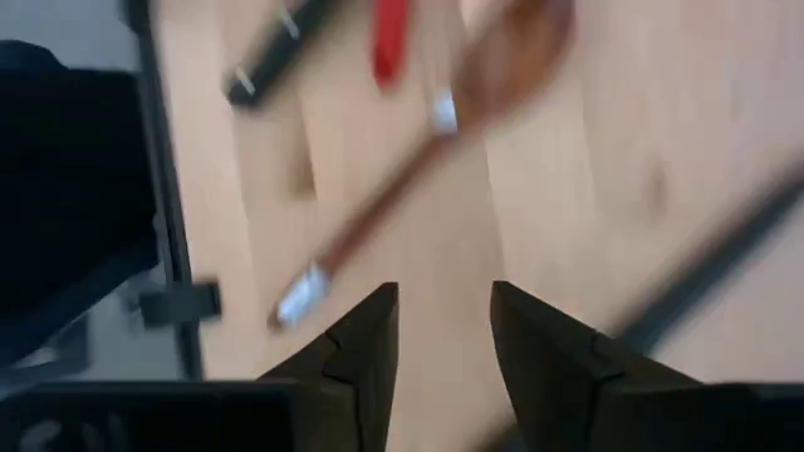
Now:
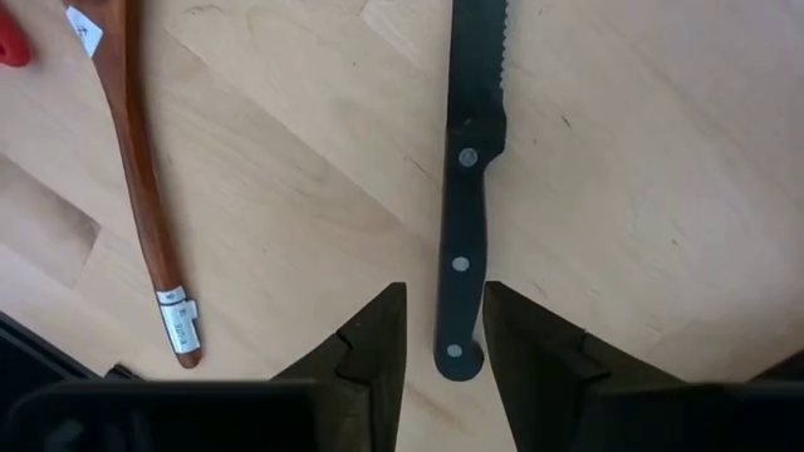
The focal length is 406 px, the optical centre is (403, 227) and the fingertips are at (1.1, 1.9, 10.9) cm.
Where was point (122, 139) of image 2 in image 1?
[390, 176]
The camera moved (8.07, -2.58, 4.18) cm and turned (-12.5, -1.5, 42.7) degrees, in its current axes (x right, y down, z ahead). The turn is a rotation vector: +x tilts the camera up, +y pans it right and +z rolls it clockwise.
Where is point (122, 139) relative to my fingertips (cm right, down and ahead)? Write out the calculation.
Same point in image 1: (390, 176)
Lens distortion: small
With the camera's turn undone = (390, 176) rotated by (12.5, 1.5, -42.7) degrees = (334, 111)
Shift in x = 334 - 122 = 212 px
Pixels from centre = 334 - 403 = -69 px
Depth = (focal length · move right - pixels from centre · move ahead) / shift = (406 · 8.07 - (-69) · 4.18) / 212 = (3276.42 - (-288.42)) / 212 = 3564.84 / 212 = 16.8 cm
Right of the camera ≈ -11.8 cm
Down from the camera ≈ -3.7 cm
From the fingertips = (right, down, depth) - fingertips = (-11.8, -3.7, 16.8) - (1.1, 1.9, 10.9) = (-12.9, -5.6, 5.9) cm
Is that point where the fingertips would close? no
